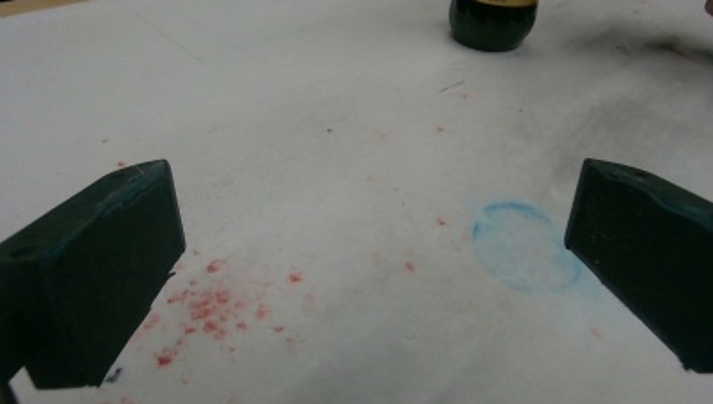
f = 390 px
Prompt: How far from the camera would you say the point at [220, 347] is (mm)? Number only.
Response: 133

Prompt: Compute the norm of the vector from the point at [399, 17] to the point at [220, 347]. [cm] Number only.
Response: 30.9

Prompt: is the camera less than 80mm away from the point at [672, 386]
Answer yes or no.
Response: No.

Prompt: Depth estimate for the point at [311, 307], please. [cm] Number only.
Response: 14.5

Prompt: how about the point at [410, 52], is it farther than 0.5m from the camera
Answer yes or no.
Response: No.

